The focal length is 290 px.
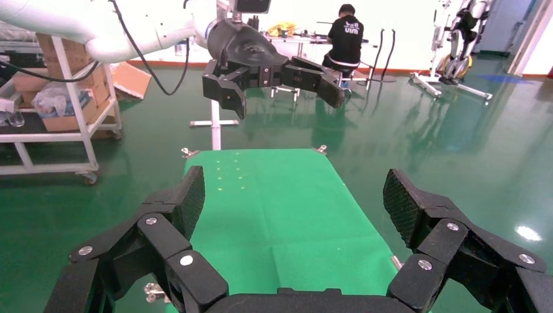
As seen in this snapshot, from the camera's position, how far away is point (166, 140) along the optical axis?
7.857 ft

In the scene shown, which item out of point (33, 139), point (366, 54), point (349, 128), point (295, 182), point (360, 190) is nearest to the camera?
point (295, 182)

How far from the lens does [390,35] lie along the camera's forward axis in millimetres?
4286

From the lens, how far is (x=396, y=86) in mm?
4199

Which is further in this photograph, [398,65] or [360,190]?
[398,65]

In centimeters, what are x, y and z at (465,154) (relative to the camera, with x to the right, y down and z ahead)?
(172.8, -4.4, 260.1)

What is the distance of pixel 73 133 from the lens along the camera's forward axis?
5.431ft

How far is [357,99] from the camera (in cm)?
370.8

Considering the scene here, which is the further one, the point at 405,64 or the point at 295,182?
the point at 405,64

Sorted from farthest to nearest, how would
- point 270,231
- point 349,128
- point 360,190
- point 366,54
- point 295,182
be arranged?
point 366,54, point 349,128, point 360,190, point 295,182, point 270,231

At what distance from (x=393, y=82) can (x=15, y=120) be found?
4375mm

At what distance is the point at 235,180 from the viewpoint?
1.054m

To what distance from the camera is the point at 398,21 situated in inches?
164.73

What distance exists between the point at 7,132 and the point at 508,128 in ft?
14.262

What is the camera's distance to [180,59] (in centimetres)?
399.0

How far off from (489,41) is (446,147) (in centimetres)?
373.5

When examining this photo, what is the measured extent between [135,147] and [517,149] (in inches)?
137.21

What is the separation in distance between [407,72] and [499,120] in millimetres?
1766

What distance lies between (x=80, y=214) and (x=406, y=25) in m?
4.649

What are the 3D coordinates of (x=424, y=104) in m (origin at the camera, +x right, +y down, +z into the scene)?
(1.878, -0.714, 3.628)

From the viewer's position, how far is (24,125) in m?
1.663

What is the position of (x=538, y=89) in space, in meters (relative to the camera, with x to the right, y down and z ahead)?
(3.934, -1.060, 4.266)
